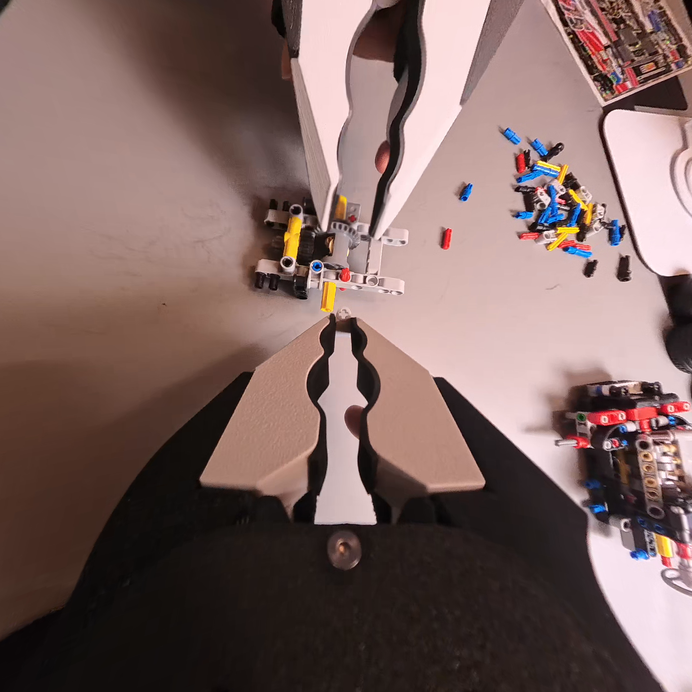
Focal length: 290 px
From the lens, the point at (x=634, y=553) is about 7.4 inches away.
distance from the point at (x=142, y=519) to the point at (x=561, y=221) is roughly 12.4 inches
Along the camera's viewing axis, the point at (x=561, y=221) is 9.4 inches out.
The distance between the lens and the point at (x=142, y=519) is 2.2 inches.
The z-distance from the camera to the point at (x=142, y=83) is 6.9 inches.
